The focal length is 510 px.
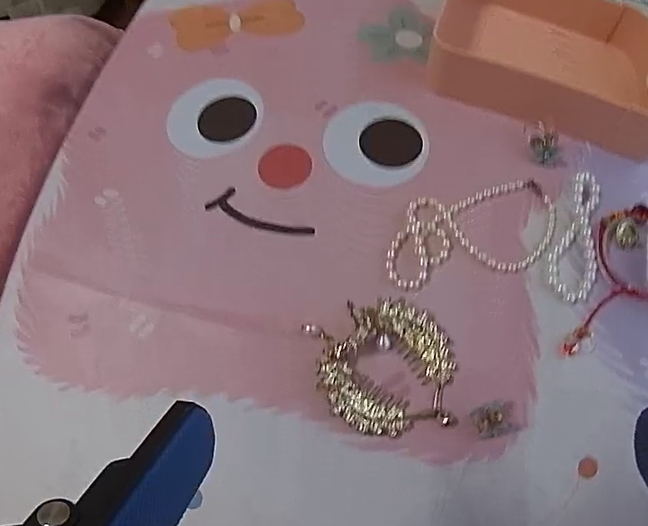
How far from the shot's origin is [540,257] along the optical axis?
0.964ft

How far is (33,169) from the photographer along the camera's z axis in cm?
54.0

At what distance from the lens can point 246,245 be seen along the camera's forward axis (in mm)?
301

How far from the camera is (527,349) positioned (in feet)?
0.890

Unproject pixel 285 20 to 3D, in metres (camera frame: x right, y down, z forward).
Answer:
(-0.038, -0.193, 0.381)

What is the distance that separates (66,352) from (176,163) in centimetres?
13.9

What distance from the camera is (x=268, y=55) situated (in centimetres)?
36.5

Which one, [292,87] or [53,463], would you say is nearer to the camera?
[53,463]

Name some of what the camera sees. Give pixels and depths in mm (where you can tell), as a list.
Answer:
- pearl necklace (489,234)
- small cartoon-printed table (148,225): 308 mm
- empty orange box (550,61): 360 mm
- red cord bracelet (622,290)

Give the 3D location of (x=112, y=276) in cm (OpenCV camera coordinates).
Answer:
(-13.0, 0.9, 29.5)

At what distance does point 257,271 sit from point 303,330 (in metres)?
0.044

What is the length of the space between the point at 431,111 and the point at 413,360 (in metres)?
0.175

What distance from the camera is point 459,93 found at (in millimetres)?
336

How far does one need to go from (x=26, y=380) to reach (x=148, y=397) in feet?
0.281

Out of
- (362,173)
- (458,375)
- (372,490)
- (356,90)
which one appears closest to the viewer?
(372,490)

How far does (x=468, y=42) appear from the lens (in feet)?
1.184

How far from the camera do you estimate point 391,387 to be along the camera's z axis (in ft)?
0.873

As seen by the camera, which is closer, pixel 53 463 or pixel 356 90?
pixel 53 463
